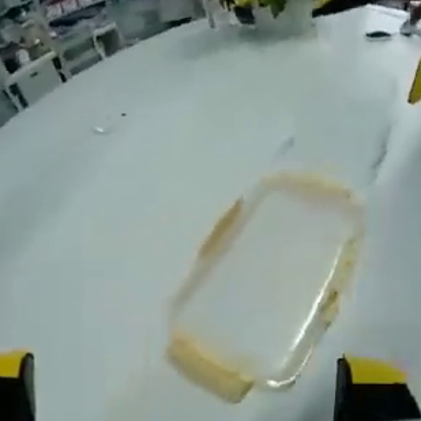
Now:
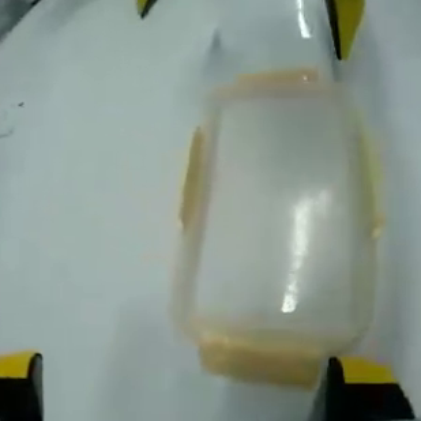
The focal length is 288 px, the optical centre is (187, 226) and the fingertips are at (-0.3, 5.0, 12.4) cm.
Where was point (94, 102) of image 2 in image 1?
[181, 144]
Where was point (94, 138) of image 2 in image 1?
[167, 171]
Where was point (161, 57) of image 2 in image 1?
[248, 131]
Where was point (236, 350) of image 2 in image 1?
[193, 352]
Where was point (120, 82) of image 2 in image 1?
[208, 137]
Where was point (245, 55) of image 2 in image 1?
[307, 157]
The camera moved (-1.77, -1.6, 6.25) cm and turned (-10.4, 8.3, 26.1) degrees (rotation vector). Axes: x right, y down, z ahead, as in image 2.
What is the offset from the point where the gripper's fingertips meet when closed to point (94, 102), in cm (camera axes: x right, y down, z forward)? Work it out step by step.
Match in image 1: (181, 144)
Lens distortion: too large to triangulate
Estimated depth ≈ 27.1 cm
Right of the camera ≈ -9.7 cm
Down from the camera ≈ -12.9 cm
From the fingertips = (right, down, depth) − fingertips = (-9.7, -12.9, 27.1) − (-0.3, 5.0, 12.4) = (-9.4, -17.9, 14.7) cm
Would closing now pinch that exact spot? no
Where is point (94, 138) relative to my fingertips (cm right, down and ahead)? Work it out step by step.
Match in image 1: (167, 171)
Lens distortion: too large to triangulate
Estimated depth ≈ 24.8 cm
Right of the camera ≈ -8.6 cm
Down from the camera ≈ -8.1 cm
From the fingertips = (right, down, depth) − fingertips = (-8.6, -8.1, 24.8) − (-0.3, 5.0, 12.4) = (-8.3, -13.1, 12.4) cm
Would closing now pinch that exact spot? no
